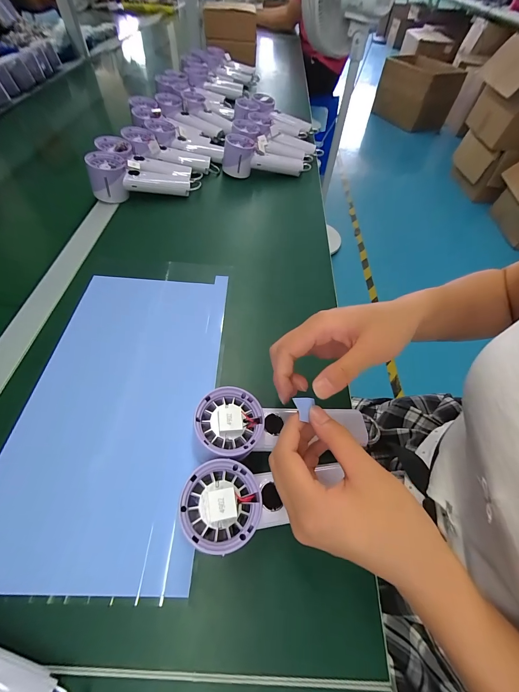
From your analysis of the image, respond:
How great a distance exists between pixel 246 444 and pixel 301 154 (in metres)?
0.69

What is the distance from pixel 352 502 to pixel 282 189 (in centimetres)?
62.6

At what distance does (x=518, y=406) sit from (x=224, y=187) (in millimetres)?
616

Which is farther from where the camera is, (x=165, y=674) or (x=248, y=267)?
(x=248, y=267)

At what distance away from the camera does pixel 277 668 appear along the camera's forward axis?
0.21 m

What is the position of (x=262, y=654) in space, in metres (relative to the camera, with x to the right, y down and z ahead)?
(0.002, 0.240, 0.217)

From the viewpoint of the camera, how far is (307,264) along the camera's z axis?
55.9 cm

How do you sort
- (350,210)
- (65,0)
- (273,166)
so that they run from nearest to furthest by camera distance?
(273,166), (65,0), (350,210)

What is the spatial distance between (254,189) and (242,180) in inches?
1.31

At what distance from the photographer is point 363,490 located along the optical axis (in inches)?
7.04

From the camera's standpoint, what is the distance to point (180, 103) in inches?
26.88

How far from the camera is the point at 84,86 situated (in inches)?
42.43

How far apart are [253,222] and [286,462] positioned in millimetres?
525

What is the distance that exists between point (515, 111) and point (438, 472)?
7.737 feet

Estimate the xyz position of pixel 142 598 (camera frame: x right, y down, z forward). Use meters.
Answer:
(-0.094, 0.202, 0.224)

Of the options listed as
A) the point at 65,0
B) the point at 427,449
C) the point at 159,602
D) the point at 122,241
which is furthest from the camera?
the point at 65,0

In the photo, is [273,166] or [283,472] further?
[273,166]

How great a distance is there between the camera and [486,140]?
1.84m

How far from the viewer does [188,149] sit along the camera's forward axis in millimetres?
599

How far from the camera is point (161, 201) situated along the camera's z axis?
0.55 metres

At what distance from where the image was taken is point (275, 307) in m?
0.58

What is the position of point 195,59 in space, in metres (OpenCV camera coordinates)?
(-0.203, -0.905, 0.881)

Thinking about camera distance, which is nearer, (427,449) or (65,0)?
(427,449)
